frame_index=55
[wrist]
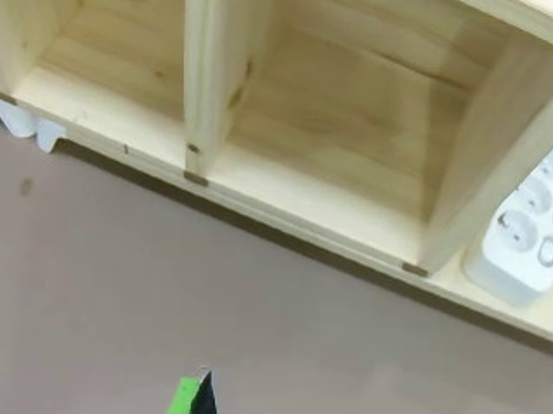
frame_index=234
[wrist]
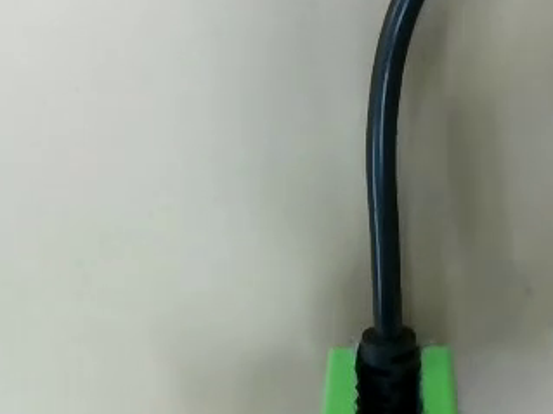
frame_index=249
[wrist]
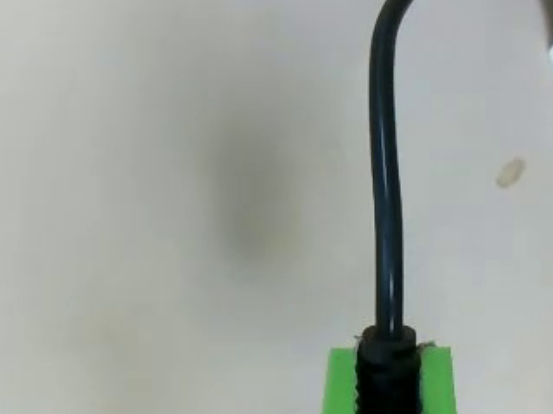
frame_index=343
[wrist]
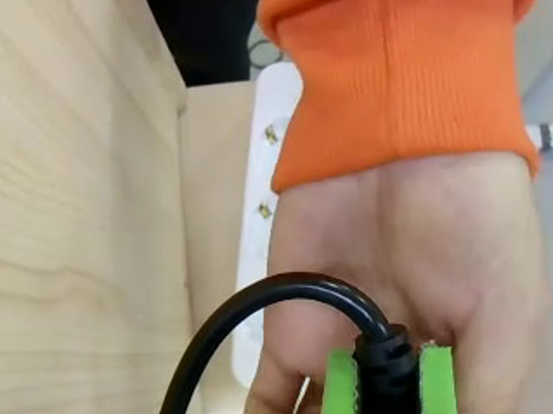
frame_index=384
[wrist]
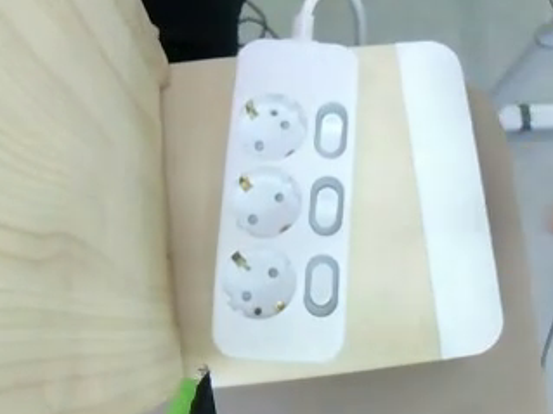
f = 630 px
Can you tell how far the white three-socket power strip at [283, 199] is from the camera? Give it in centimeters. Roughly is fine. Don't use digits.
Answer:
Thirty-three centimetres.
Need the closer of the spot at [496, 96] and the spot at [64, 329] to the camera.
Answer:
The spot at [64, 329].
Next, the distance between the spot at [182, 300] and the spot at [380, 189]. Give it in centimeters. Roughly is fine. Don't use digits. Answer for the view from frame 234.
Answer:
Six centimetres.
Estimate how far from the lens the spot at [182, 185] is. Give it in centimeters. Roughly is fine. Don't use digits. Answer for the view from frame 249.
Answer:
Twenty-seven centimetres.
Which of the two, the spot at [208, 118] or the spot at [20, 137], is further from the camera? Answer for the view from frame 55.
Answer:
The spot at [20, 137].
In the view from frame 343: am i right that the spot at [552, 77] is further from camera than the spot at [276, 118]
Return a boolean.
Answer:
True
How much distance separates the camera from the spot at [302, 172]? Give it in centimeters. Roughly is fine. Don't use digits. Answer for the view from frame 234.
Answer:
Fifteen centimetres.
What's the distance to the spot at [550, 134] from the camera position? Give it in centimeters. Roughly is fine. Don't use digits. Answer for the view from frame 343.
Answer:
One hundred thirty centimetres.
